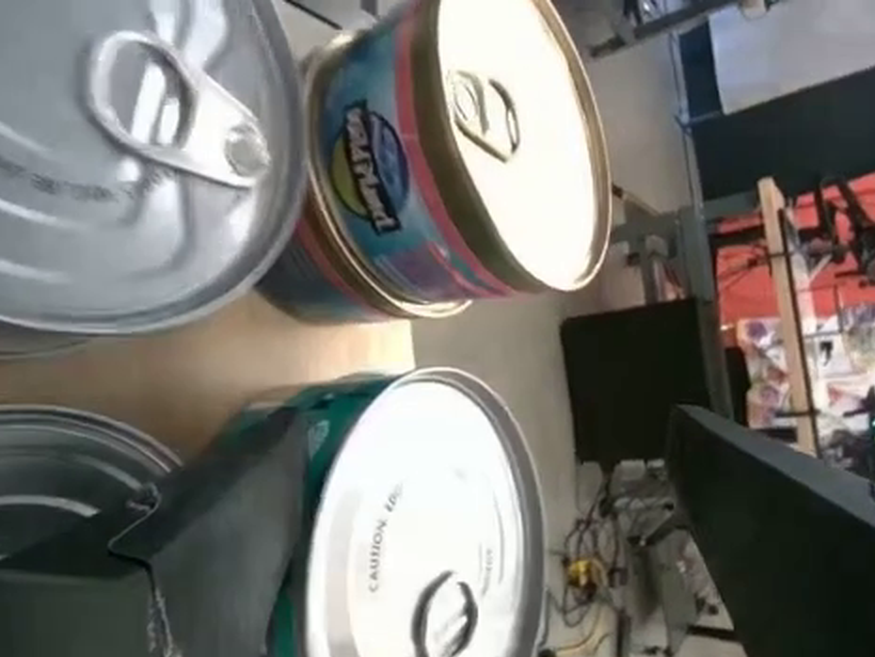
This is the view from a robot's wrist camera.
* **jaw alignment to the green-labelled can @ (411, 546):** left 2.0 centimetres, then down 6.0 centimetres
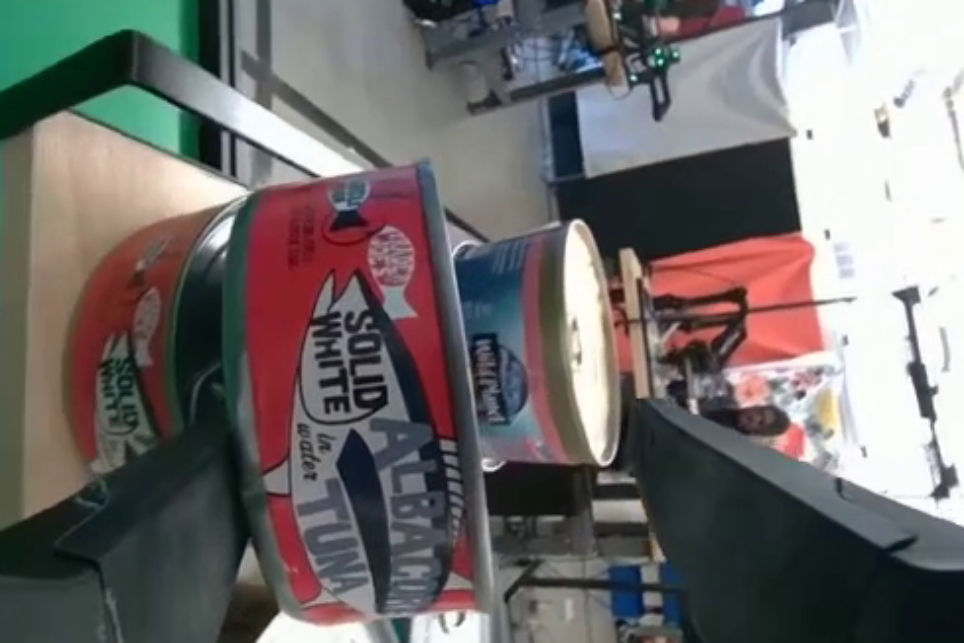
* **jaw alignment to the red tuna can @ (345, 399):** left 1.8 centimetres, then up 1.4 centimetres
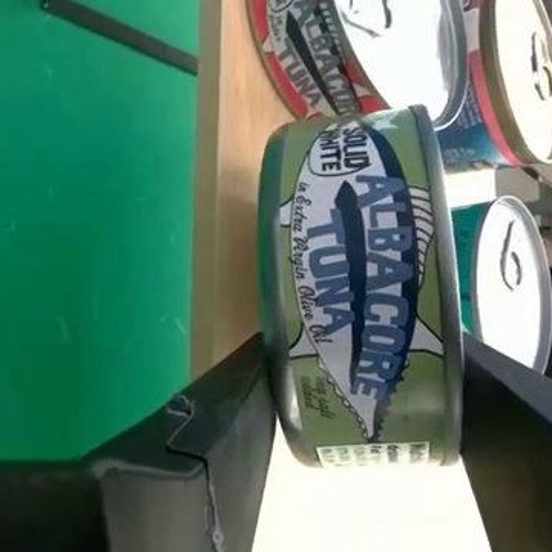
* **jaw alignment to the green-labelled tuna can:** left 0.3 centimetres, then up 2.3 centimetres
